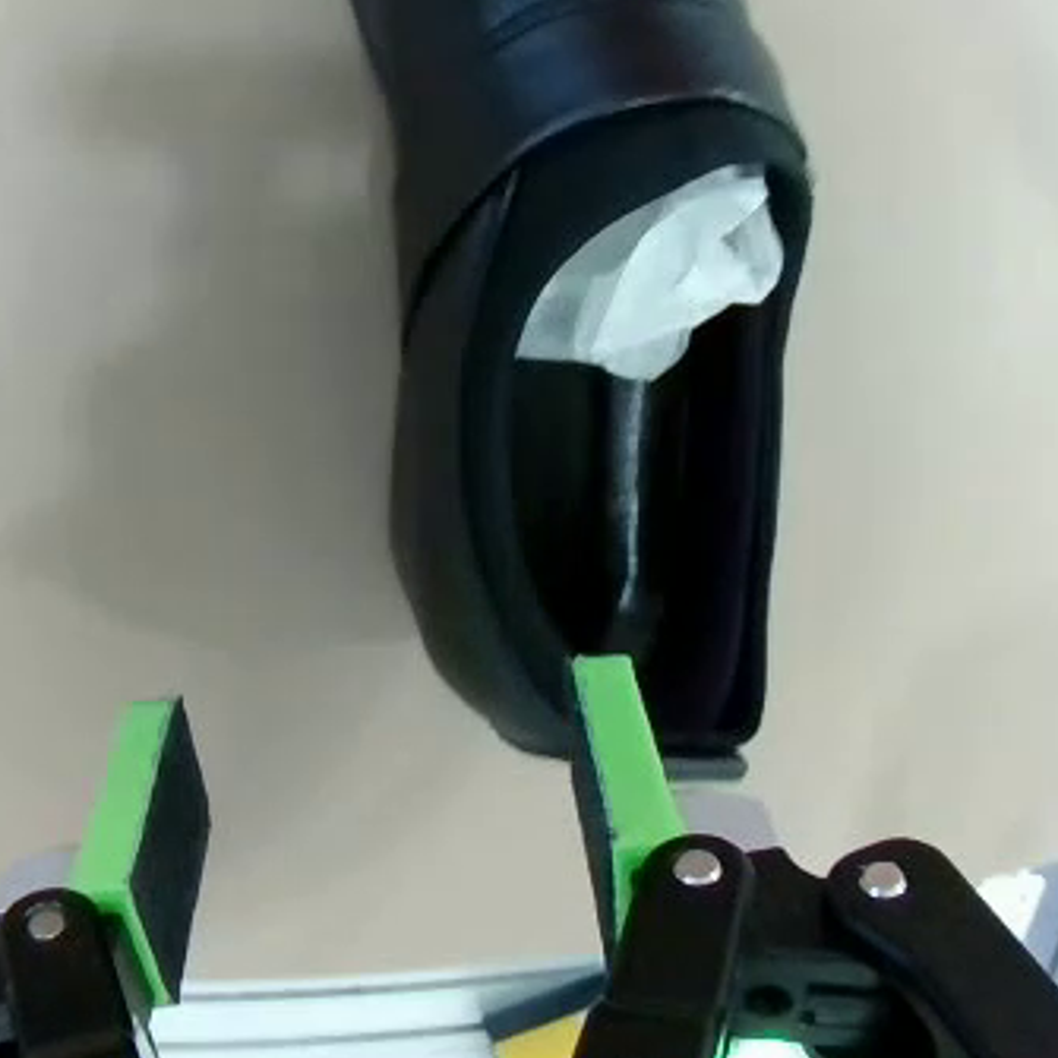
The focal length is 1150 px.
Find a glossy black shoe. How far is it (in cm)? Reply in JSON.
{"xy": [566, 52], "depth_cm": 17.8}
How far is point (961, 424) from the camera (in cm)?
31.5
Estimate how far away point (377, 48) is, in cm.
22.7
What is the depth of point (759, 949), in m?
0.09
